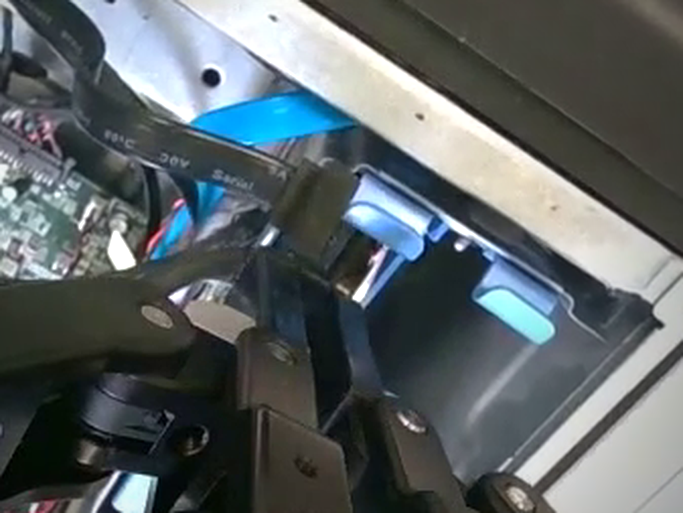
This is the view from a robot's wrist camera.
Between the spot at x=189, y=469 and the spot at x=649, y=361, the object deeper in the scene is the spot at x=649, y=361.
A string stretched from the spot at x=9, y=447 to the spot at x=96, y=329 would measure eighteen millimetres.
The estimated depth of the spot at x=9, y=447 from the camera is ninety-one millimetres.
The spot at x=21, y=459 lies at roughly ninety-nine millimetres from the camera.
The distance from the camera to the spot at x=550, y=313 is one hundred fifty-nine millimetres.
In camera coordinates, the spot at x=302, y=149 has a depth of one hundred fifty-two millimetres.
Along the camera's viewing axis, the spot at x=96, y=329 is ninety-eight millimetres out.
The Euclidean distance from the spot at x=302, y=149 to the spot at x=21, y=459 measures seventy-eight millimetres.
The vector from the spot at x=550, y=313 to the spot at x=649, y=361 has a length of twenty millimetres.
